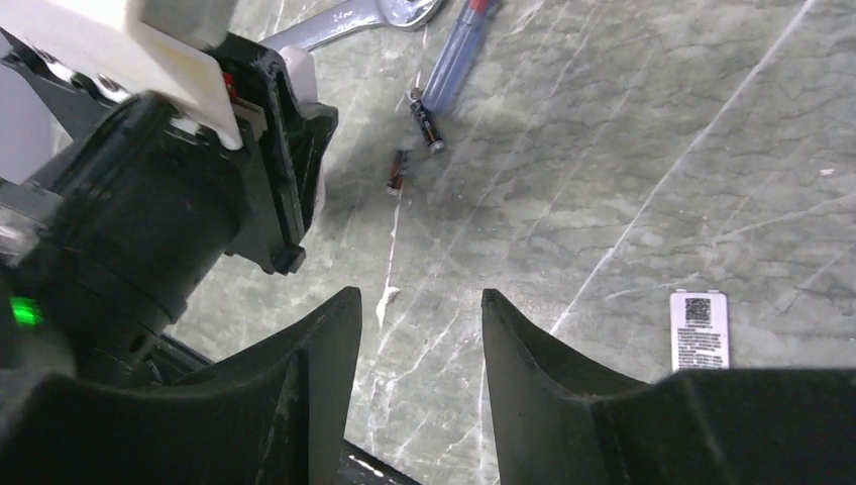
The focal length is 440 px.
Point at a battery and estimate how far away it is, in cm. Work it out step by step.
Pixel: (420, 111)
Endpoints: (410, 90), (439, 151)
Size in pixels = sqrt((439 - 410)^2 + (151 - 90)^2) = 68 px
Real size: about 4.4 cm
Distance = focal length * real size / size in pixels = 440 * 4.4 / 68 = 28.5 cm
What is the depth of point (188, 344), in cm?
42.8
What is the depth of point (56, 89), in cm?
13.1
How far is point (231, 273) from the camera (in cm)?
38.4
